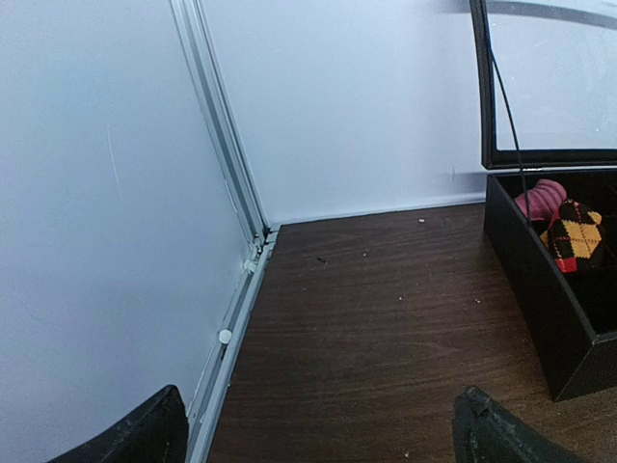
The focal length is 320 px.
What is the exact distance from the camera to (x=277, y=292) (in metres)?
0.363

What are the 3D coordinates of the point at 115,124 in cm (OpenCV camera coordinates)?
(-18.0, -10.4, 23.9)

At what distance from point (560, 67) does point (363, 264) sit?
0.348m

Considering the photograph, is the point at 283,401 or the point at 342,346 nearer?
the point at 283,401

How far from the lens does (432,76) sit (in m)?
0.369

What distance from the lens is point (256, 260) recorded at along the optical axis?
45.8 centimetres

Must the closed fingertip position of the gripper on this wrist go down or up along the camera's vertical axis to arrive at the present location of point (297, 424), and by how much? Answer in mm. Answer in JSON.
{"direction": "down", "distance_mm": 89}

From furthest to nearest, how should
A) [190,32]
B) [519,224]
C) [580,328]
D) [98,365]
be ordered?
[190,32]
[519,224]
[98,365]
[580,328]

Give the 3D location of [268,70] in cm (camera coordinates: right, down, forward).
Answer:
(-6.5, -22.9, 39.4)

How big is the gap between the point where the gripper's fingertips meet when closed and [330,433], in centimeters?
15.1

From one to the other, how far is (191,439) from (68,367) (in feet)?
0.391

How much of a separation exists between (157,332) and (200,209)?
163mm

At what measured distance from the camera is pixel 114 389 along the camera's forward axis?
19.8 centimetres

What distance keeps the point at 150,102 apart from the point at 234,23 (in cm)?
17.4

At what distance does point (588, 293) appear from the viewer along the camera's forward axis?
8.55 inches

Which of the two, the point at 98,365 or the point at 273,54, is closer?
the point at 98,365

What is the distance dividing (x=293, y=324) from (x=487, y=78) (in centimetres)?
33.1

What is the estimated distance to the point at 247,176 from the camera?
0.479m

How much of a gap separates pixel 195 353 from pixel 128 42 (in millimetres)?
330

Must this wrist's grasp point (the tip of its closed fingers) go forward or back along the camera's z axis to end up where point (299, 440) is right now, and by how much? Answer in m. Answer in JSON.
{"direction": "forward", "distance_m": 0.120}

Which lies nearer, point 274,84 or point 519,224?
point 519,224

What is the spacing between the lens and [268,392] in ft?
0.835

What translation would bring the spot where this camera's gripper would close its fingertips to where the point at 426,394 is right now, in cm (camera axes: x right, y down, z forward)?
(8.4, 6.5, 13.0)

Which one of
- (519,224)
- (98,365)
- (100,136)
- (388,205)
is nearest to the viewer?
(98,365)

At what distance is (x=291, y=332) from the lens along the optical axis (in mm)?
308

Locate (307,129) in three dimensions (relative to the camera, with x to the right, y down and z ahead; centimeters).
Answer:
(-1.4, -15.5, 43.4)

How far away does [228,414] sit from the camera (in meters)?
0.241
